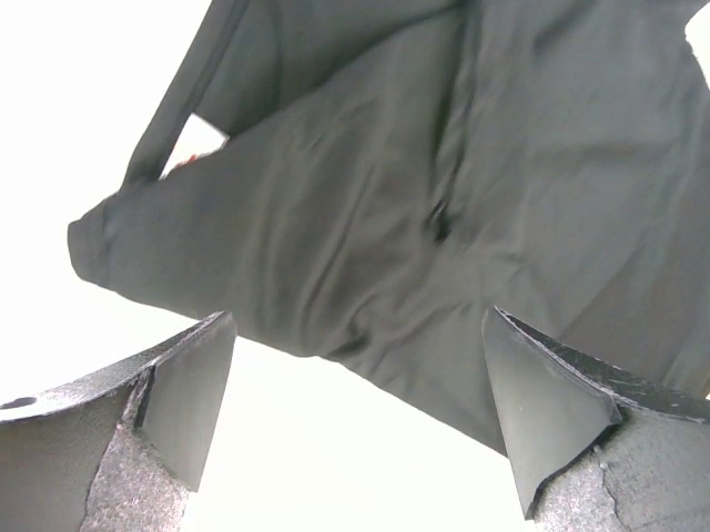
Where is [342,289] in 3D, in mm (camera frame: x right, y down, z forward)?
(-11, 13, 254)

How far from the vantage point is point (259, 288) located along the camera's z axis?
23.6 centimetres

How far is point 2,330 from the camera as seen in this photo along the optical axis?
199mm

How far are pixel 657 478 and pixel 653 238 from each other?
33.2cm

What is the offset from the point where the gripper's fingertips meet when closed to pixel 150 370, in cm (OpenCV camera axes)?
(-4.3, 0.3, -5.7)

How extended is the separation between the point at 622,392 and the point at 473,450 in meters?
0.32

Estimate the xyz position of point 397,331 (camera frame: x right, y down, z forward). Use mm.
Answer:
(23, 41, 282)

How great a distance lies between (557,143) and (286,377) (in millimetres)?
219

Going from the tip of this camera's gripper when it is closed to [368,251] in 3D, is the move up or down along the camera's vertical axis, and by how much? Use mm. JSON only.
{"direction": "up", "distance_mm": 28}

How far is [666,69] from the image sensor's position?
272 mm

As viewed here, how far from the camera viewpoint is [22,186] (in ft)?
0.59

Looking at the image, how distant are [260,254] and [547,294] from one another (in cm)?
21.0

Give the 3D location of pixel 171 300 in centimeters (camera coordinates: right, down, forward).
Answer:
(-9.7, 1.7, 22.1)

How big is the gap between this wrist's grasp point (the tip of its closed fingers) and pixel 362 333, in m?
0.12

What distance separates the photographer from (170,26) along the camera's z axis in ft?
0.57

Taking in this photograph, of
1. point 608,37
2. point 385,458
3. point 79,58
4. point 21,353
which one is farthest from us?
point 385,458

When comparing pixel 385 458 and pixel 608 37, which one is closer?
pixel 608 37

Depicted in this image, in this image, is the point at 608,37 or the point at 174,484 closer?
the point at 174,484

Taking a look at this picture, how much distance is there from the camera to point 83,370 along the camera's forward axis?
220 millimetres

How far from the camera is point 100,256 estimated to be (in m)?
0.20

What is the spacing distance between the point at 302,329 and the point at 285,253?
5.0 centimetres

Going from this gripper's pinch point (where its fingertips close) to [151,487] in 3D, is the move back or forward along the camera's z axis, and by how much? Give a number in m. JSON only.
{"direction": "back", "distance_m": 0.059}

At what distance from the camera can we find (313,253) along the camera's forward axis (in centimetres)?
23.8

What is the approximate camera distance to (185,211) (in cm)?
20.6

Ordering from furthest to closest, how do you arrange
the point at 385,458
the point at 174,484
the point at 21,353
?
1. the point at 385,458
2. the point at 21,353
3. the point at 174,484

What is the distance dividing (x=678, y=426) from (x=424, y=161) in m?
0.20
